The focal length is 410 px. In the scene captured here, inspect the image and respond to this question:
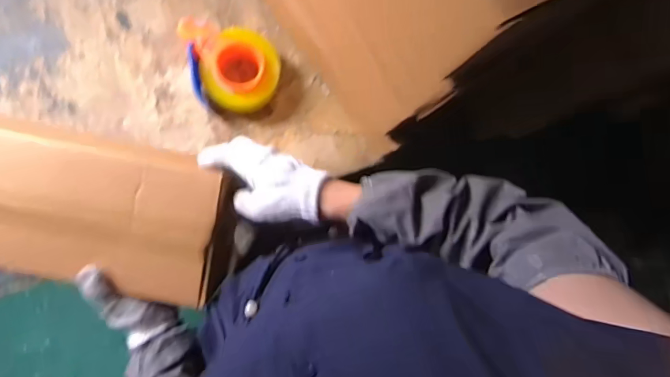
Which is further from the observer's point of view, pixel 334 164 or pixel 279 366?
pixel 334 164

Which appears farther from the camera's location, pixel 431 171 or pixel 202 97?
pixel 202 97

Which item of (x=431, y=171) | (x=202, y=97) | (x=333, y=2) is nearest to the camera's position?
(x=431, y=171)

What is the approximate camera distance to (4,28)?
2.190 feet

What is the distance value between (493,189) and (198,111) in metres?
0.503

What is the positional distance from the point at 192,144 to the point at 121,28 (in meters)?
0.232

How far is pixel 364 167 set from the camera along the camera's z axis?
72.7cm

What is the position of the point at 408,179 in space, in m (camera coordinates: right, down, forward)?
(0.078, -0.009, 0.442)

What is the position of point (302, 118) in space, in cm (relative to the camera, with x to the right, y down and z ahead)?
(-5.7, -12.3, 72.6)

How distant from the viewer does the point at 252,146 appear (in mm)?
475

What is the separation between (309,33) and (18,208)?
0.445 m

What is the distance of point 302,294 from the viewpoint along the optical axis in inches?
14.44

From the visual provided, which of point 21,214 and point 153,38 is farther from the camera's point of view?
point 153,38

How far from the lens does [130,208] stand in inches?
18.82

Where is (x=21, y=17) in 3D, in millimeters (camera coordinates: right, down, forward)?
(-519, -284, 672)

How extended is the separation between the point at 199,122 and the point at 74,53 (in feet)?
0.763

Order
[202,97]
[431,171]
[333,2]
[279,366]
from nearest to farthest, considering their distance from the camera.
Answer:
1. [279,366]
2. [431,171]
3. [333,2]
4. [202,97]

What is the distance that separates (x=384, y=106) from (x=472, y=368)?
0.387m

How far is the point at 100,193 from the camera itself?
18.78 inches

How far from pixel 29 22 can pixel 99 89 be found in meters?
0.153

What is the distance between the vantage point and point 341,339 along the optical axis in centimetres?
29.1

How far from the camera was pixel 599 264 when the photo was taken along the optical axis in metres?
0.347

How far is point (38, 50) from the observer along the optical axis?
0.672 metres
